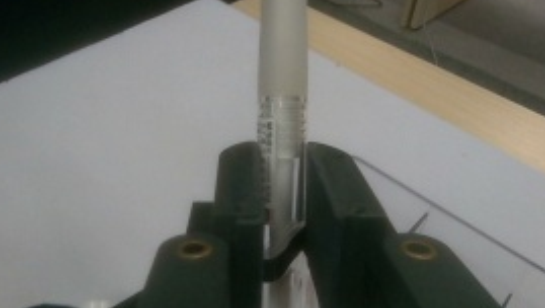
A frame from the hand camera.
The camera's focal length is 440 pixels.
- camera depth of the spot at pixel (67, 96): 0.388 m
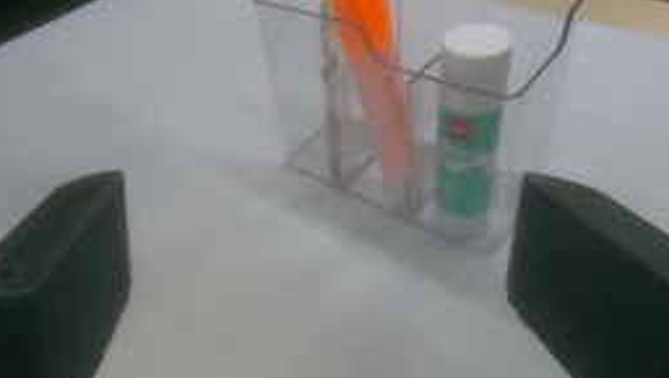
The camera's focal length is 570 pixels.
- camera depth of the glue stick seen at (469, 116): 0.225 m
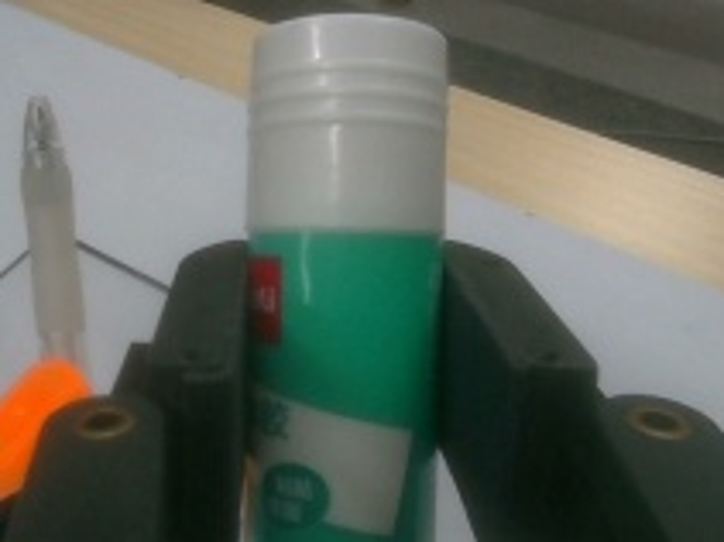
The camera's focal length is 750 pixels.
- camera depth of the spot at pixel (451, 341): 0.082 m
